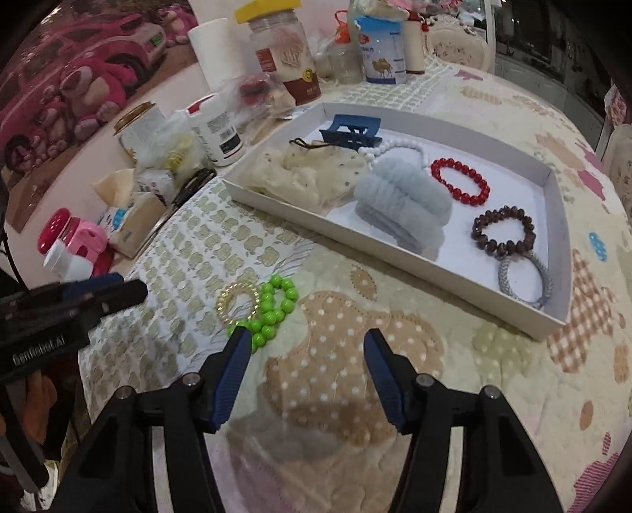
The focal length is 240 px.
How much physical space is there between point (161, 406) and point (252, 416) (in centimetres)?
9.3

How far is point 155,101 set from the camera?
0.964 ft

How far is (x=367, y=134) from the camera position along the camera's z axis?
0.236 metres

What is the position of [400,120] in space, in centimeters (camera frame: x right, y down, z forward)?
(12.5, -19.5, 25.4)

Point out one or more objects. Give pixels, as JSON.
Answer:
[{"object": "green bead bracelet", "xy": [273, 308]}]

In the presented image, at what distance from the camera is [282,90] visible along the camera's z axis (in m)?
0.332

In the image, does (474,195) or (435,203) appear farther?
(474,195)

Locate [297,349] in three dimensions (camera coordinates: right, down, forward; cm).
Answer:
(-0.5, 5.4, 16.0)

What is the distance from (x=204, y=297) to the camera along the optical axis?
0.201m

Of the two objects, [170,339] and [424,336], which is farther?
[170,339]

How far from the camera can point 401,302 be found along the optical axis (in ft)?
0.519

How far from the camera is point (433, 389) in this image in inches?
2.69

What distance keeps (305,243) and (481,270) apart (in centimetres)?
14.8

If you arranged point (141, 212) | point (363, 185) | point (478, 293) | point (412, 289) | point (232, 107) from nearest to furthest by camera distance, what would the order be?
point (478, 293) < point (412, 289) < point (363, 185) < point (141, 212) < point (232, 107)

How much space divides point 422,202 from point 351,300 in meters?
0.084

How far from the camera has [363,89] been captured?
387mm

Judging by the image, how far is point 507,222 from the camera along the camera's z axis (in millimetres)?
163

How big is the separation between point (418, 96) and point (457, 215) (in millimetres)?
334
